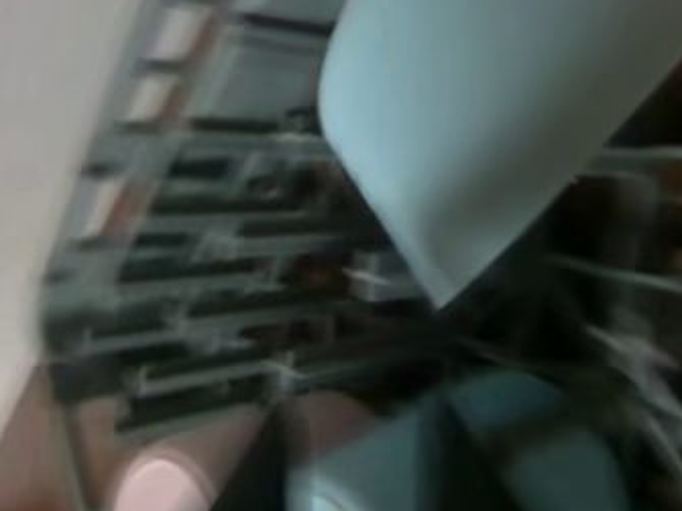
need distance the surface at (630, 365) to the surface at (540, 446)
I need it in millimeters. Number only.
39
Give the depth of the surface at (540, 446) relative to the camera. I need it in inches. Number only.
8.2
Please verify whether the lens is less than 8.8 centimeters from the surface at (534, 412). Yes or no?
no
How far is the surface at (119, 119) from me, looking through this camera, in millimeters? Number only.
312
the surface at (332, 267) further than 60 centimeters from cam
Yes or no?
no
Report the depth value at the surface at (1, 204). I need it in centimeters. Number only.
52.3
